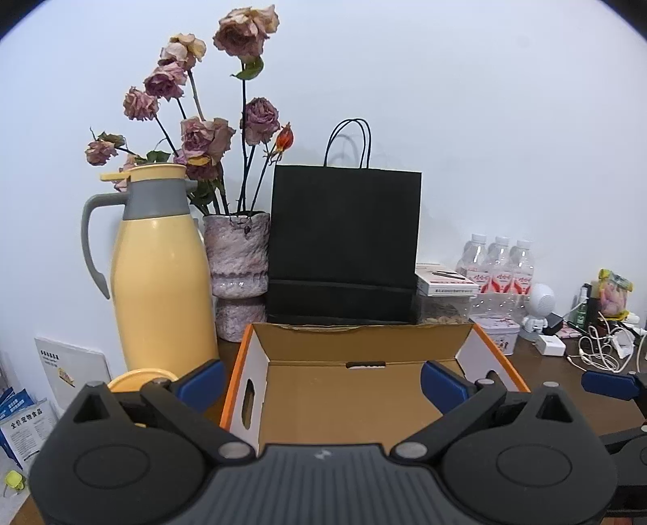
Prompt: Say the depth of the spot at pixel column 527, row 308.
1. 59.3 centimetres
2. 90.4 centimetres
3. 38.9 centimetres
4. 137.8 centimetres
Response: 1. 59.3 centimetres

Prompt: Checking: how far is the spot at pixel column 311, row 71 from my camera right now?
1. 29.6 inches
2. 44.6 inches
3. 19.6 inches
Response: 3. 19.6 inches

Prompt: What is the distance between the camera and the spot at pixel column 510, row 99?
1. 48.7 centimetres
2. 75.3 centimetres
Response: 1. 48.7 centimetres

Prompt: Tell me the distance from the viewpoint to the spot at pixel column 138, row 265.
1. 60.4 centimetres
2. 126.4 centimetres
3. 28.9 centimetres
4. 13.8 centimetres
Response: 3. 28.9 centimetres

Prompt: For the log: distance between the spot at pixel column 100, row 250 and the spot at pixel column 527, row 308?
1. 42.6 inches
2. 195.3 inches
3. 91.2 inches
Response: 1. 42.6 inches

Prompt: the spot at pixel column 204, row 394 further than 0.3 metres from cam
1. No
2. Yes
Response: 1. No

